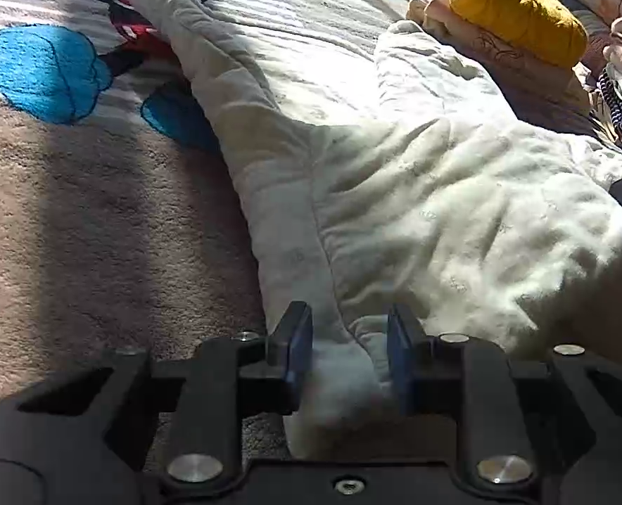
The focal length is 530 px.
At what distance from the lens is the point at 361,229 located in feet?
0.60

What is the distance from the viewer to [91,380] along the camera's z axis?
0.282ft

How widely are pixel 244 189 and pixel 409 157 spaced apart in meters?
0.07

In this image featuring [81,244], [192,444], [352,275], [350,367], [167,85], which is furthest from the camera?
[167,85]

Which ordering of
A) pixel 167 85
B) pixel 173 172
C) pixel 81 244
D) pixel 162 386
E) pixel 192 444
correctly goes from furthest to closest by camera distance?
pixel 167 85
pixel 173 172
pixel 81 244
pixel 162 386
pixel 192 444

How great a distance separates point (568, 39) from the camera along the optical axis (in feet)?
1.70

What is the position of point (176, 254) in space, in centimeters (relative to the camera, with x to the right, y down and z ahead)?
(-5.3, 0.2, 20.5)

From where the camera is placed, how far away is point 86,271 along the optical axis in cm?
18.1

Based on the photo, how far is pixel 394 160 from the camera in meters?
0.21

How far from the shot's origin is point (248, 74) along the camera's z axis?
0.782ft

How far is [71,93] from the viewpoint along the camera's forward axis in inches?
9.84

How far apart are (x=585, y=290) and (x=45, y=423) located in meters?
0.16

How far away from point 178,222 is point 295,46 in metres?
0.21

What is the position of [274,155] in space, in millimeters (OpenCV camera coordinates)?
(-15, -38, 206)

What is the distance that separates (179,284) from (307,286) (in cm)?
5.7

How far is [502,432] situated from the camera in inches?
2.72

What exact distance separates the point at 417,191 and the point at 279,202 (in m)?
0.05

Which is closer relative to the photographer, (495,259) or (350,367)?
(350,367)

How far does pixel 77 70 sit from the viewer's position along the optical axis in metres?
0.27

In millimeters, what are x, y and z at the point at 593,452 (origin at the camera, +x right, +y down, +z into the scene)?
(38, 29, 61)

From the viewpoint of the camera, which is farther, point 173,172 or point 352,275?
point 173,172

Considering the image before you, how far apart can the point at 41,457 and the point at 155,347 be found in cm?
11.0

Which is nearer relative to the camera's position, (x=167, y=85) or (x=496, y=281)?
(x=496, y=281)
